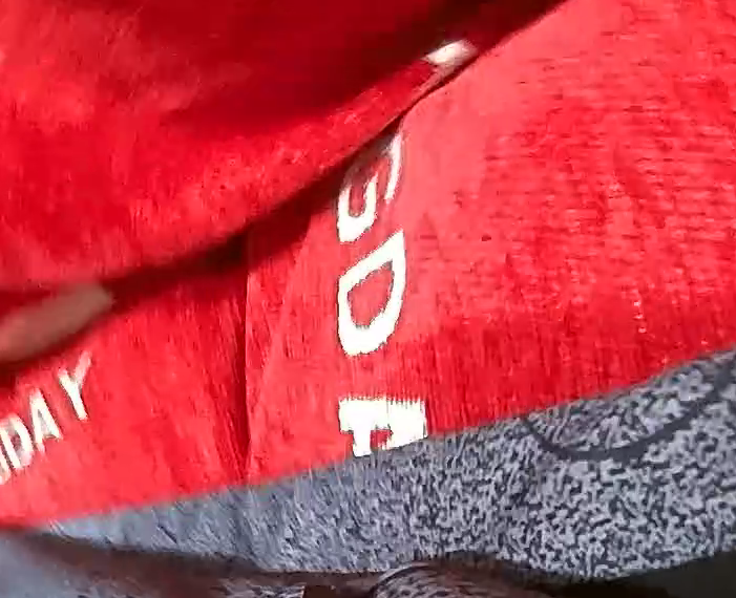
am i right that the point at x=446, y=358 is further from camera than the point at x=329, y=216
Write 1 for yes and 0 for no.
0
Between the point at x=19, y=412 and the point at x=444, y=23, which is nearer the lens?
The point at x=444, y=23.
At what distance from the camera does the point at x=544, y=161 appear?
119 mm.
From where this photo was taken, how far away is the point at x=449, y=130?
143 mm.
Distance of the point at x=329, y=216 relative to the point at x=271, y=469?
72 mm.
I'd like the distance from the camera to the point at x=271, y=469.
172 mm.
